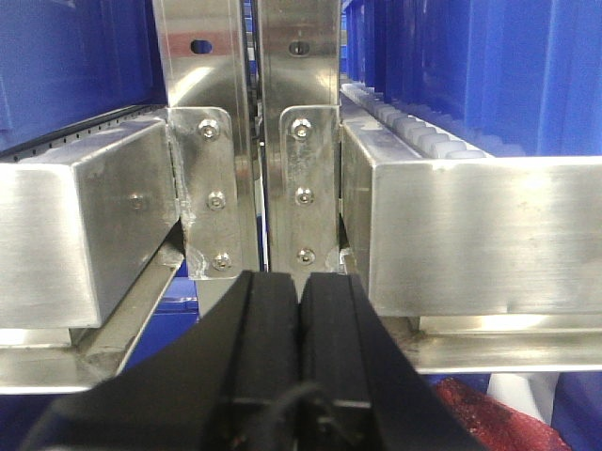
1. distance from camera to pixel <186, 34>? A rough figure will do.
Approximately 27 centimeters.
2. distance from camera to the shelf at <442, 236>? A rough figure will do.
Approximately 19 centimeters.
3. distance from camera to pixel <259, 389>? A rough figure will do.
Approximately 7 centimeters.
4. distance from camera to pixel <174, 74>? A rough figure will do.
Approximately 28 centimeters.
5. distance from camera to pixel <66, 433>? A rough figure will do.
Approximately 5 centimeters.
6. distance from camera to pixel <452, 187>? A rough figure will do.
Approximately 18 centimeters.
